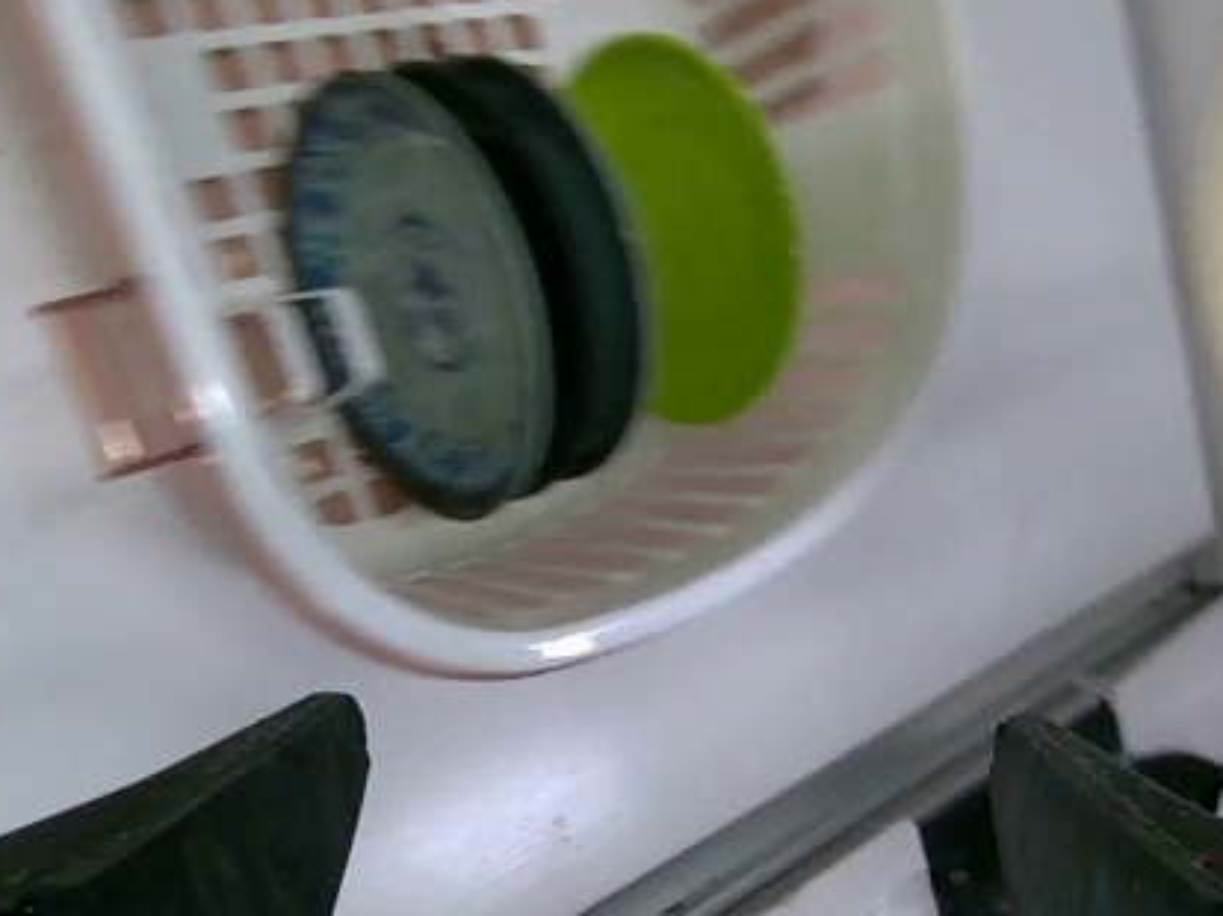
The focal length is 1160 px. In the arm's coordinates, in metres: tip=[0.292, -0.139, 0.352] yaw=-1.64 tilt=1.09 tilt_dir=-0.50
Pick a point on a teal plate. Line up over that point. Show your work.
Teal plate: at (418, 288)
Spot straight below the gripper: (112, 679)
Offset right in the picture ≈ 0.070 m
Offset up in the picture ≈ 0.133 m
Picture right, in the arm's axes = (cos(yaw), sin(yaw)) = (cos(-1.64), sin(-1.64)) = (-0.069, -0.998)
Picture up, in the arm's axes = (-sin(yaw), cos(yaw)) = (0.998, -0.069)
Move = offset right × picture right + offset up × picture up = 0.070 × (-0.069, -0.998) + 0.133 × (0.998, -0.069) = (0.128, -0.079) m
Target = tip + move = (0.292, -0.139) + (0.128, -0.079) = (0.420, -0.218) m
Distance to move = √(0.128² + (-0.079)²) = 0.150 m
Lined up to begin with (within 0.02 m)? 0.150 ≥ 0.02, so no
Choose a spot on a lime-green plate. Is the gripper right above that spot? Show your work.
Lime-green plate: at (686, 223)
Spot straight below the gripper: (112, 679)
Offset right in the picture ≈ 0.178 m
Offset up in the picture ≈ 0.181 m
Picture right, in the arm's axes = (cos(yaw), sin(yaw)) = (cos(-1.64), sin(-1.64)) = (-0.069, -0.998)
Picture up, in the arm's axes = (-sin(yaw), cos(yaw)) = (0.998, -0.069)
Move = offset right × picture right + offset up × picture up = 0.178 × (-0.069, -0.998) + 0.181 × (0.998, -0.069) = (0.168, -0.190) m
Target = tip + move = (0.292, -0.139) + (0.168, -0.190) = (0.460, -0.329) m
Distance to move = √(0.168² + (-0.190)²) = 0.254 m
Lined up (within 0.02 m)? 0.254 ≥ 0.02, so no
